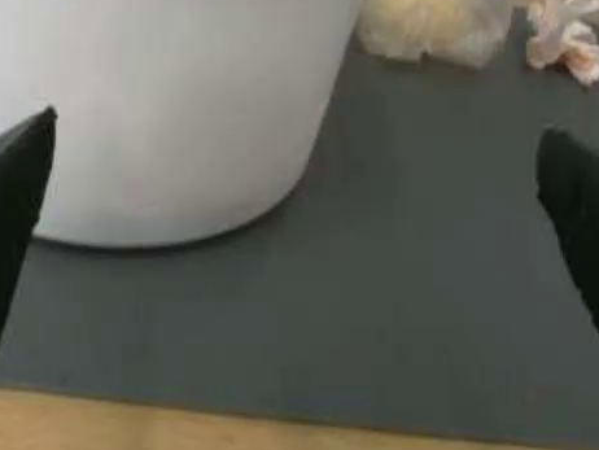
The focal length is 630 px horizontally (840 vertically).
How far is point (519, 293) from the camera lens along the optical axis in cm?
25.7

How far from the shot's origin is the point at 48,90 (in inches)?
7.05

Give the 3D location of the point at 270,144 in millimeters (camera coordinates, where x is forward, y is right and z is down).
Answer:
(226, -11, -22)

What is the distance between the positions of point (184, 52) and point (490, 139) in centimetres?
21.7

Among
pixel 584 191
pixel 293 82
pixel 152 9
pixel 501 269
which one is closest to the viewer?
pixel 584 191

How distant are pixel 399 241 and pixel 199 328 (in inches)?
3.81

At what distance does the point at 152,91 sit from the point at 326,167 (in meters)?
0.12

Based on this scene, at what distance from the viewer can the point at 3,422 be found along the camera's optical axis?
0.16 metres

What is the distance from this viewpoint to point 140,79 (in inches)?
7.26

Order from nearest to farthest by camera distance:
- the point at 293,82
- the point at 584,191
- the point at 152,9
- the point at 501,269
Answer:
the point at 584,191
the point at 152,9
the point at 293,82
the point at 501,269

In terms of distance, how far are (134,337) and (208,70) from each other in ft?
0.22

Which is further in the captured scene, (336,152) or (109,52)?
(336,152)

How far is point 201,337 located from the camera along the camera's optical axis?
0.20 meters

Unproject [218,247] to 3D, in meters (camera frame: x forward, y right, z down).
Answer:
(0.235, -0.031, 0.006)

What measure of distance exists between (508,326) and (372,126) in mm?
120

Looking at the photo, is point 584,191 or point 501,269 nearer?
point 584,191

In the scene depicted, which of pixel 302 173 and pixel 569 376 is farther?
pixel 302 173

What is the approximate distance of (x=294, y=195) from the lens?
272 millimetres

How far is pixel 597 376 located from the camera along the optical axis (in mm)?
232

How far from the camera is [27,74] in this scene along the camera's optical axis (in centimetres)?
17.6

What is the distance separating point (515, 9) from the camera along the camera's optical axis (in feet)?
1.80

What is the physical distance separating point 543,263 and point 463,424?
9.6 cm

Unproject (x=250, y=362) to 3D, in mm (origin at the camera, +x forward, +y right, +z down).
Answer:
(200, -16, 32)
